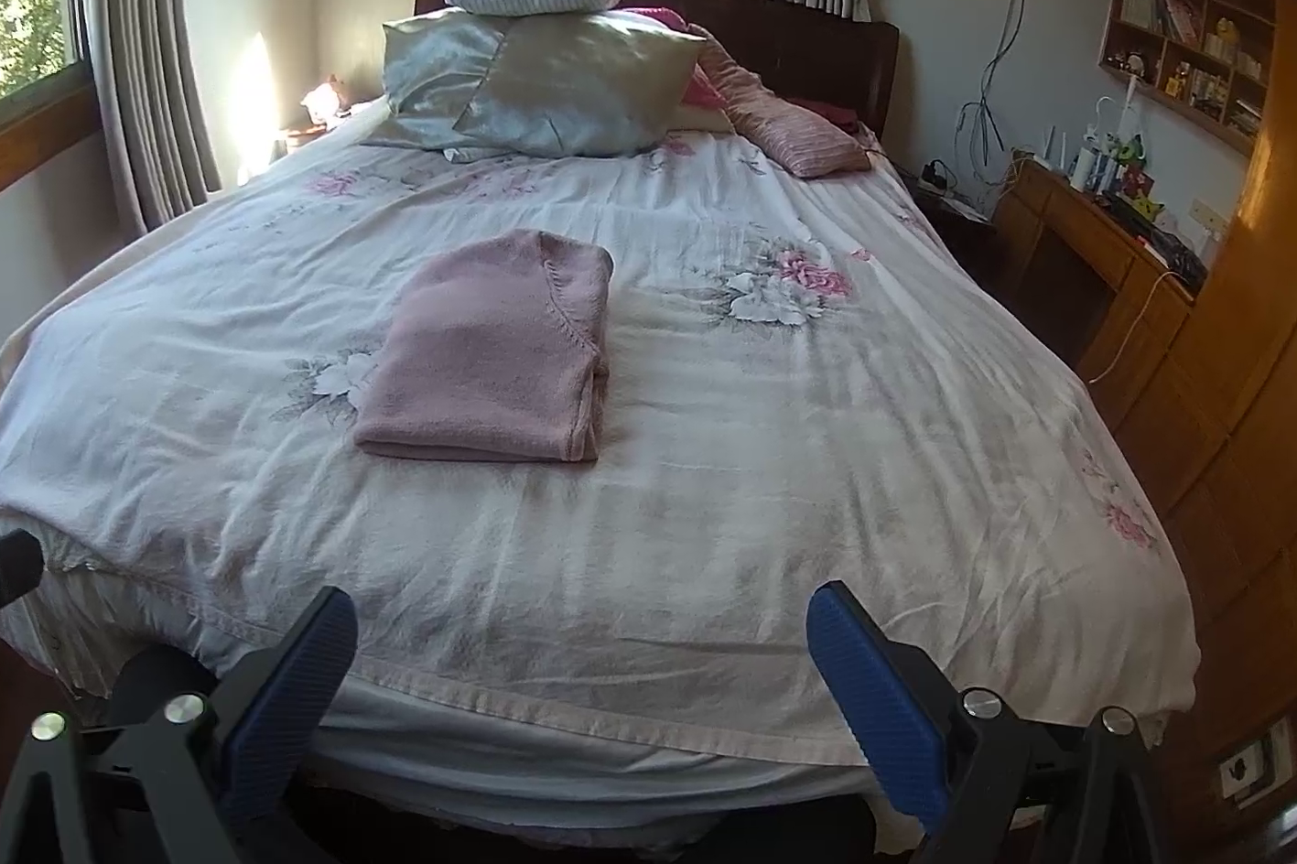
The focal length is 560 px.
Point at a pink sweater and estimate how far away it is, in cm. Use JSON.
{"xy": [491, 362], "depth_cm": 51.5}
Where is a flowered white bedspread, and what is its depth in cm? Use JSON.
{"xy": [822, 404], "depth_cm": 56.6}
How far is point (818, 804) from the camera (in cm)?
37.9
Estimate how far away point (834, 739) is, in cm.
36.1
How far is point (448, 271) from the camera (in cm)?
58.3
